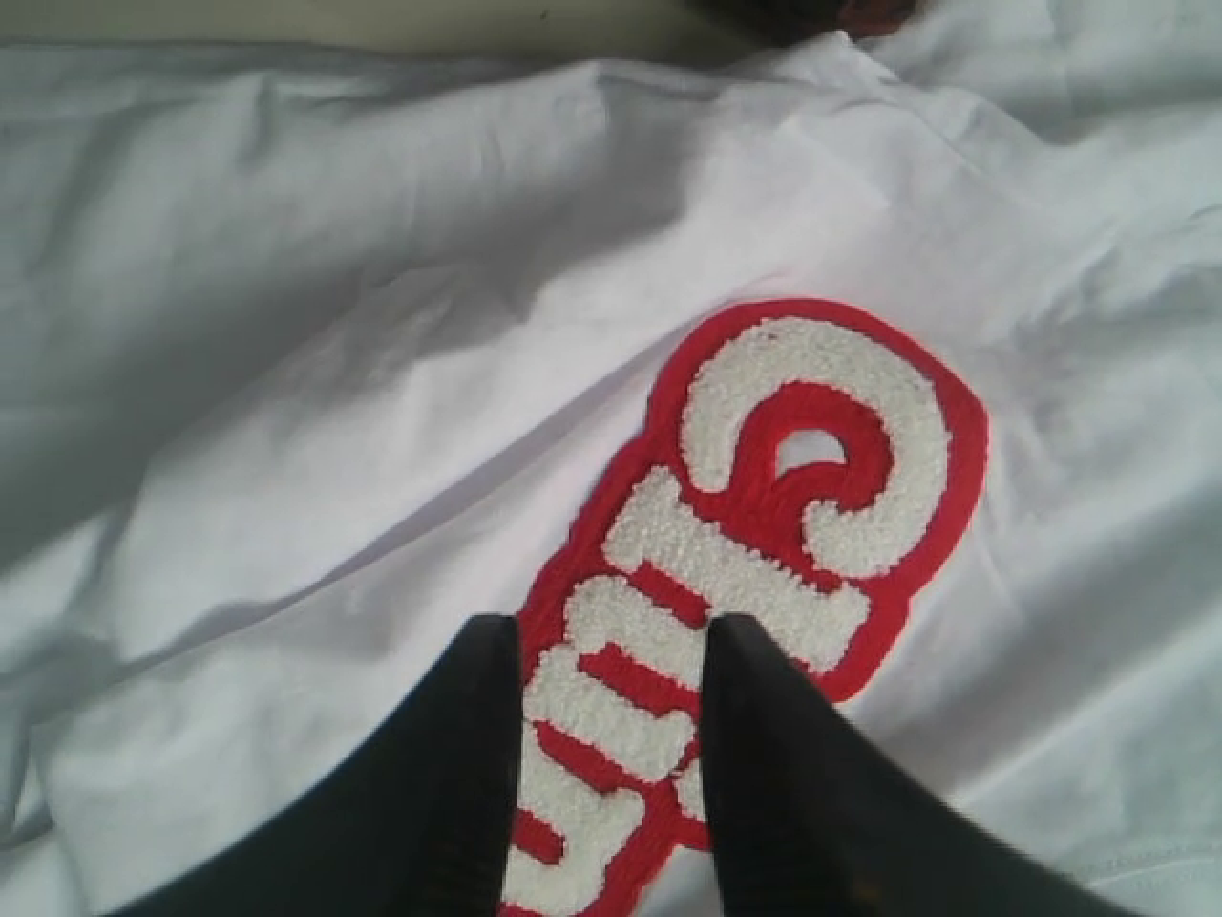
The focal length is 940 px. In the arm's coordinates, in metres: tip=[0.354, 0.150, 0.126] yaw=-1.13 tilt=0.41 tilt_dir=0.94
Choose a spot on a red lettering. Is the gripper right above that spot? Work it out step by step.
Red lettering: at (764, 516)
Spot straight below the gripper: (699, 542)
Offset right in the picture ~ 0.018 m
Offset up in the picture ~ 0.007 m
Picture right, in the arm's axes = (cos(yaw), sin(yaw)) = (cos(-1.13), sin(-1.13)) = (0.427, -0.904)
Picture up, in the arm's axes = (-sin(yaw), cos(yaw)) = (0.904, 0.427)
Move = offset right * picture right + offset up * picture up = 0.018 * (0.427, -0.904) + 0.007 * (0.904, 0.427) = (0.014, -0.013) m
Target = tip + move = (0.354, 0.150) + (0.014, -0.013) = (0.368, 0.137) m
Distance to move = sqrt(0.014**2 + (-0.013)**2) = 0.019 m
Lined up (within 0.02 m)? 0.019 < 0.02, so yes
